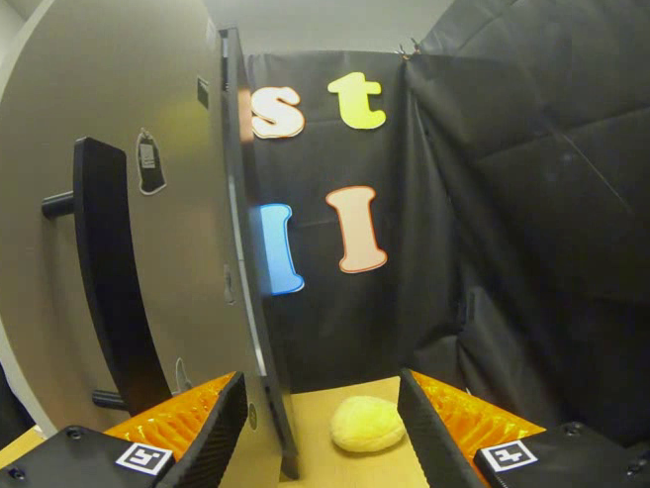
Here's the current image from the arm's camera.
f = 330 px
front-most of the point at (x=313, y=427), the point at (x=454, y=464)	the point at (x=454, y=464)
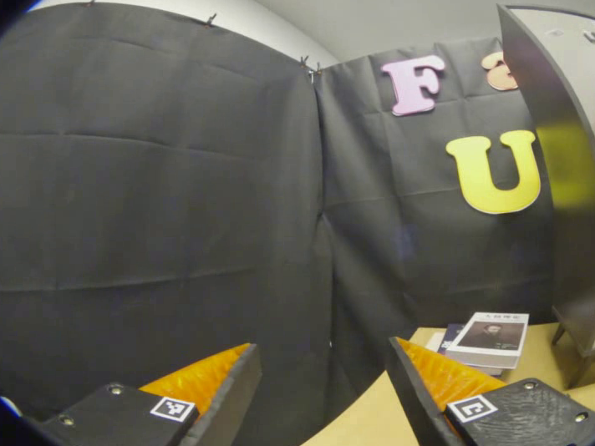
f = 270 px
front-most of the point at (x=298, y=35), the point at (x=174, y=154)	the point at (x=174, y=154)
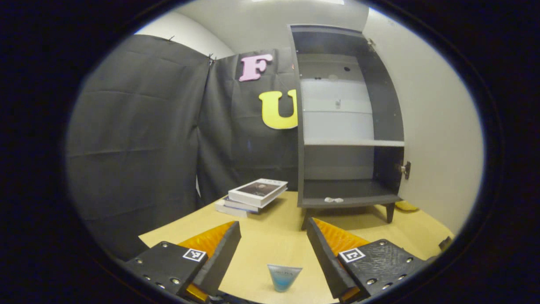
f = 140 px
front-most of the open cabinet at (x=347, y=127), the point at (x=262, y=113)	the open cabinet at (x=347, y=127)
